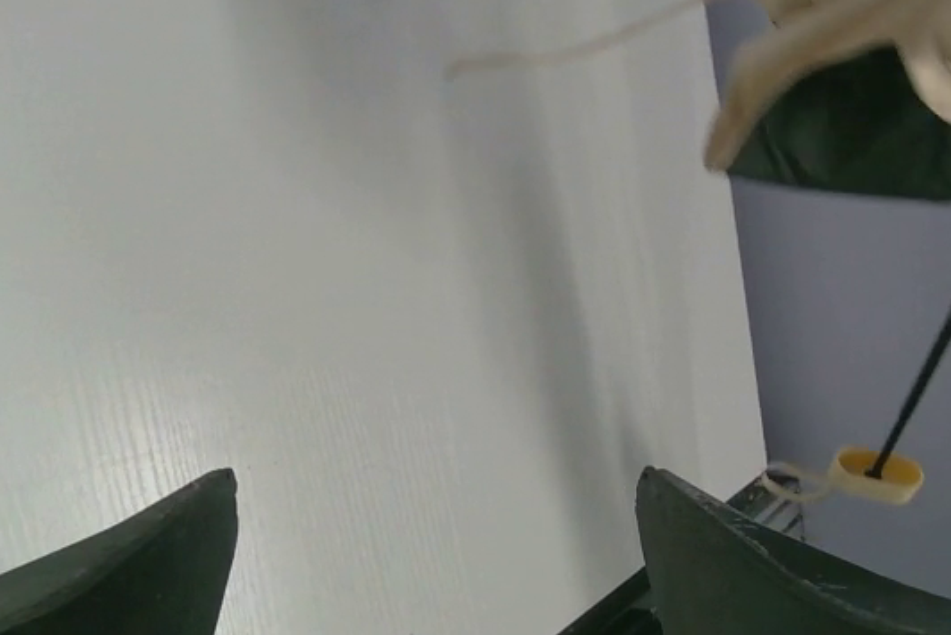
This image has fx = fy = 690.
Suppose the handle at (873, 474) and the canopy at (869, 90) were aligned directly in front of the lens, one behind the other. Which would be hidden, the handle at (873, 474) or the canopy at (869, 90)?
a) the canopy
b) the handle
=> b)
If the photo is trimmed a little at a time from the bottom, which of the handle at (873, 474) or the canopy at (869, 90) gets cut off first?
a) the handle
b) the canopy
=> a)
In OpenGL-style texture coordinates with v = 0 at the bottom of the image, which has the smaller v, the handle at (873, 474) or the canopy at (869, 90)?
a) the handle
b) the canopy
=> a)
